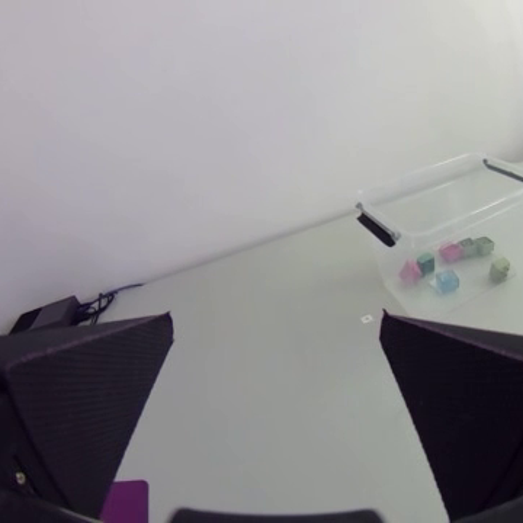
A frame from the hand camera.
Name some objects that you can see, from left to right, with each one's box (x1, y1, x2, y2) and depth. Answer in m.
black power adapter: [10, 296, 80, 334]; 0.702 m
small colored cube: [400, 260, 423, 285]; 0.449 m
small colored cube: [417, 253, 434, 276]; 0.402 m
small colored cube: [431, 269, 459, 293]; 0.447 m
small colored cube: [439, 244, 463, 263]; 0.395 m
small colored cube: [490, 257, 510, 283]; 0.455 m

